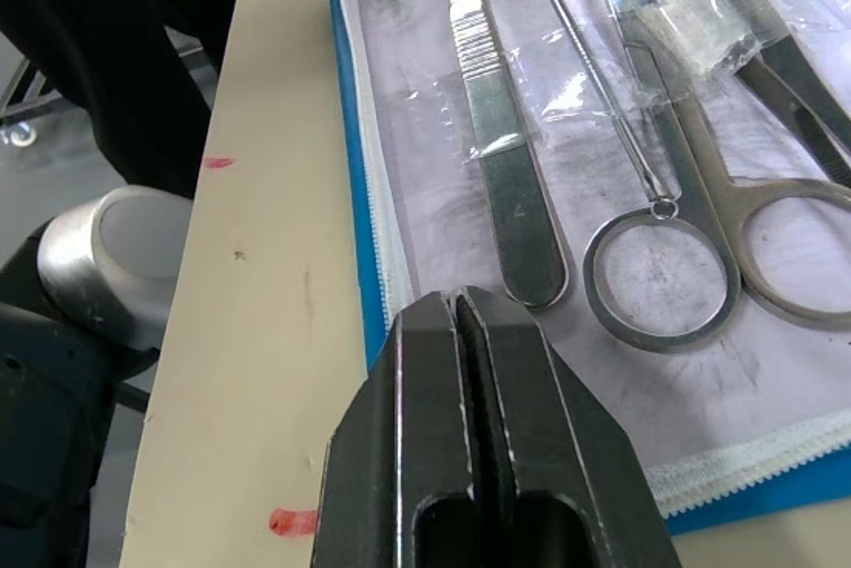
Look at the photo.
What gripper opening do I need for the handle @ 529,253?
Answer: 0.4 in
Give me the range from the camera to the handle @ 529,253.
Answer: 4.2 in
